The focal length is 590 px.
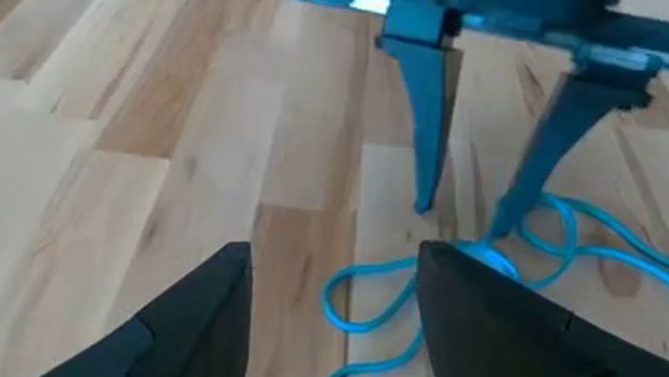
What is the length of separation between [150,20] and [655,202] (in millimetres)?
291

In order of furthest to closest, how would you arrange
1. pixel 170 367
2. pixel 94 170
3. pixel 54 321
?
pixel 94 170, pixel 54 321, pixel 170 367

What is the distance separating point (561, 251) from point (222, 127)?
6.47 inches

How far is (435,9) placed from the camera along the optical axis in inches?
8.62

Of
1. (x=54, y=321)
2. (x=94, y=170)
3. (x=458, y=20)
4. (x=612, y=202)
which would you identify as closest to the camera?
(x=54, y=321)

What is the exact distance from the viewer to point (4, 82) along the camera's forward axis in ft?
0.960

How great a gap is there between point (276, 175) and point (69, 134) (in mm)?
103

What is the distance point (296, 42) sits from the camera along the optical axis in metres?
0.347

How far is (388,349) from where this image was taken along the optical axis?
0.213 m

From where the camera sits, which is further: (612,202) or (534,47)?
(534,47)

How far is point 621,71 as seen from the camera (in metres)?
0.207

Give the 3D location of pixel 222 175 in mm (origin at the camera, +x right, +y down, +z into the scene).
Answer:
(-51, -6, 263)

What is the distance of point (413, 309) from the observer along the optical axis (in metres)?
0.226

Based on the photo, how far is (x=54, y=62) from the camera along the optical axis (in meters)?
0.310

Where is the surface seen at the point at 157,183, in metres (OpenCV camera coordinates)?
(-0.079, -0.003, 0.256)

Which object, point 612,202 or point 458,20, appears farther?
point 612,202

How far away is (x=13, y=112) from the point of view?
278mm

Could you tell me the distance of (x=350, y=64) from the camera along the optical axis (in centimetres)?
33.8

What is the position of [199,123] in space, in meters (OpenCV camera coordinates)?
(-0.068, -0.032, 0.287)

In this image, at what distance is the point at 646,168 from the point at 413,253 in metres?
0.137

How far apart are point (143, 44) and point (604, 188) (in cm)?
25.6

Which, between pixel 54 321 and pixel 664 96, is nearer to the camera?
pixel 54 321
